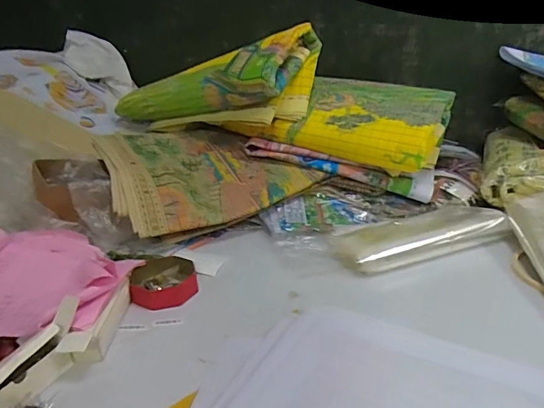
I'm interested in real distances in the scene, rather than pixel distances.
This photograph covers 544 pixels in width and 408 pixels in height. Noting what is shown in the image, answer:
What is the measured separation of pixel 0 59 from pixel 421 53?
1193 mm

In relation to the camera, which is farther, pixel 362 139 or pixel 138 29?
pixel 138 29

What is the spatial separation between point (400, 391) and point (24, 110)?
49.88 inches

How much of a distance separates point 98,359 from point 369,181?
2.191 ft

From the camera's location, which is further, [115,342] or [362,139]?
[362,139]

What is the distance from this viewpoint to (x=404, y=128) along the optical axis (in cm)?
95.0

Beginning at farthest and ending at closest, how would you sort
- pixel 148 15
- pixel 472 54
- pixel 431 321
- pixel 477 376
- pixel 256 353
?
pixel 148 15, pixel 472 54, pixel 431 321, pixel 256 353, pixel 477 376

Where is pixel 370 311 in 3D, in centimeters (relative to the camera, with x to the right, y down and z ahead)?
(16.3, 17.7, 72.4)

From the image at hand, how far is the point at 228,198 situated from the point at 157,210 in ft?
0.54

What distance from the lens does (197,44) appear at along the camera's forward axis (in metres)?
1.35

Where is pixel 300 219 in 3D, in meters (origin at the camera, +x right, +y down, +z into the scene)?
(0.065, 0.034, 0.980)

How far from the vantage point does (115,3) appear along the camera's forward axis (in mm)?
1410

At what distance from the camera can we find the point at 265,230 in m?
0.98

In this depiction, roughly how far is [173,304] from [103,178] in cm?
31.8

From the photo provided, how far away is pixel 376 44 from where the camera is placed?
1.20 m

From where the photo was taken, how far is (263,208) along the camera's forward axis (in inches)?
38.56

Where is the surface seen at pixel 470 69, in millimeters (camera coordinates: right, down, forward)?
(520, -351, 1149)

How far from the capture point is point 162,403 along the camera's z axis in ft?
1.91

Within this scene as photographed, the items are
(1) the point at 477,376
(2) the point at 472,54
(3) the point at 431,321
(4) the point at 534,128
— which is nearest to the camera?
(1) the point at 477,376

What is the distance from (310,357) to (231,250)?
37.4cm

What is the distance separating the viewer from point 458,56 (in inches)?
44.97

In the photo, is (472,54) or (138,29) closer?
(472,54)

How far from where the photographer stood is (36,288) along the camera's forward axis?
79.6cm
